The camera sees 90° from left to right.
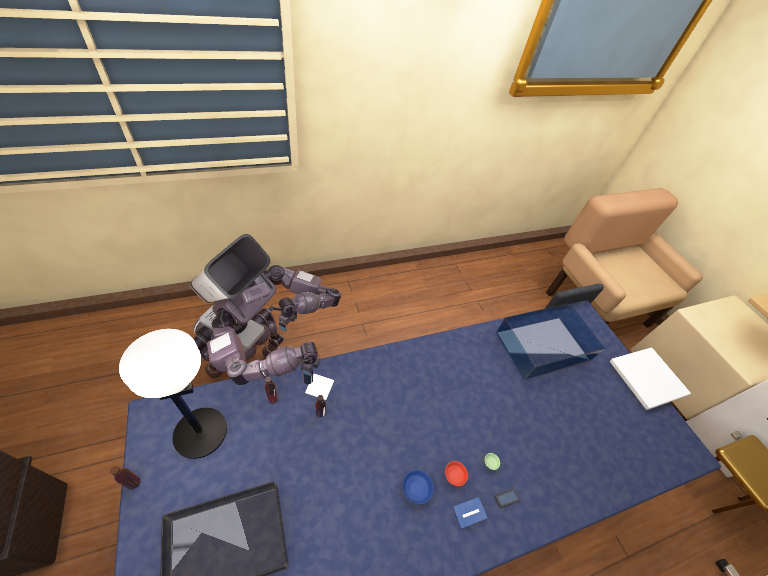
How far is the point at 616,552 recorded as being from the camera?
8.330 feet

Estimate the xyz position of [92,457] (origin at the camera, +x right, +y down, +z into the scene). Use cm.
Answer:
(-192.7, 112.1, 251.8)

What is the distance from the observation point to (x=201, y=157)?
2.540m

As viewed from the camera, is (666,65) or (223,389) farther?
(666,65)

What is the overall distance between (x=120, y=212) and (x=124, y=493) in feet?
6.381

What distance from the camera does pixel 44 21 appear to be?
1812 millimetres

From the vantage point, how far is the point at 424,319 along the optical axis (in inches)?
141.09

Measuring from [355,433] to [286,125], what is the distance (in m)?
2.009

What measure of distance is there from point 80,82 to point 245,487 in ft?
7.485

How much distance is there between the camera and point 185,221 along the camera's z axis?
300.3 centimetres

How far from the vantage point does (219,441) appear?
196.0 centimetres

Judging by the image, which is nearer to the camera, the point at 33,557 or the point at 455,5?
the point at 33,557

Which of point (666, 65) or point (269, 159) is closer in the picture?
point (269, 159)

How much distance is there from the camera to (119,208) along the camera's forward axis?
9.031 feet

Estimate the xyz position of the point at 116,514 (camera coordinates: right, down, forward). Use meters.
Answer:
(-1.642, 1.390, 2.337)

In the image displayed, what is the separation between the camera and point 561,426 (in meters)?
2.262

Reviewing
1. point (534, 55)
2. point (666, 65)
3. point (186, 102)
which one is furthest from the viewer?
point (666, 65)

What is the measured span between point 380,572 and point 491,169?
10.616ft

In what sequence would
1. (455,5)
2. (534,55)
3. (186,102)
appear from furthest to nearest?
(534,55)
(455,5)
(186,102)

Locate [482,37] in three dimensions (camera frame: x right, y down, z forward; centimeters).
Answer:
(68.3, -173.8, 264.1)

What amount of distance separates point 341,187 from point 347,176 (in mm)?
114

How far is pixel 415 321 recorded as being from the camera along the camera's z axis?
11.666ft

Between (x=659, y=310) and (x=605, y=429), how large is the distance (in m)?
2.051
